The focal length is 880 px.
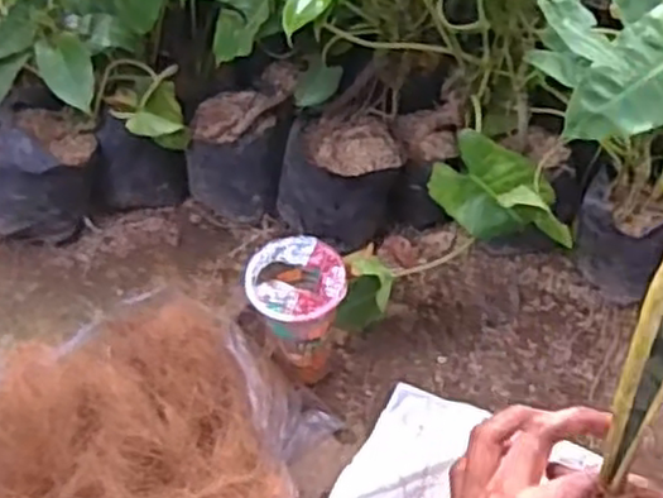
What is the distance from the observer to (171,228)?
1.046 m

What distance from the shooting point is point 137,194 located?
3.431 ft

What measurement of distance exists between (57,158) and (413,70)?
408 millimetres

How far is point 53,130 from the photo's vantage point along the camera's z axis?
100.5cm

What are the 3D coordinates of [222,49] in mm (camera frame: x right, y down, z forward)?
(-107, -196, 874)

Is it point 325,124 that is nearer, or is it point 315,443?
point 315,443

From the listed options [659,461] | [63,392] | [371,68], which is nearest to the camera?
[63,392]

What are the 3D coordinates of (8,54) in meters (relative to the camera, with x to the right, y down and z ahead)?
(-0.337, -0.202, 0.925)

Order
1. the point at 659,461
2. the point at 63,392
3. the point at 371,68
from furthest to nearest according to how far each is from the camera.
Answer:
the point at 371,68
the point at 659,461
the point at 63,392

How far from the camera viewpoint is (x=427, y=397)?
87.7cm

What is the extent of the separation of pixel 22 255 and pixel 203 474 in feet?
1.513

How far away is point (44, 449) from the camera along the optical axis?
2.322 feet

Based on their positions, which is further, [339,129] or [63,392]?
[339,129]

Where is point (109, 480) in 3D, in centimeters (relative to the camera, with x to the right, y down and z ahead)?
(-17.5, 18.2, 69.7)

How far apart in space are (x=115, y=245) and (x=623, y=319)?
1.910 ft

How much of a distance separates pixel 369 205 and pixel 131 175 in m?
0.284

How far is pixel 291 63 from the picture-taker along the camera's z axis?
1.022 metres

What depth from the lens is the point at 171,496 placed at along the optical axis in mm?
687

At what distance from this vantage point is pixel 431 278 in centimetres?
99.9

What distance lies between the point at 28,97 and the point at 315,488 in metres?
0.570

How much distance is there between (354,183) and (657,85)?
0.319 m

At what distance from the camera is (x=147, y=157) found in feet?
3.356

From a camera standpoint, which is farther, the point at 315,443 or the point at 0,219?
the point at 0,219
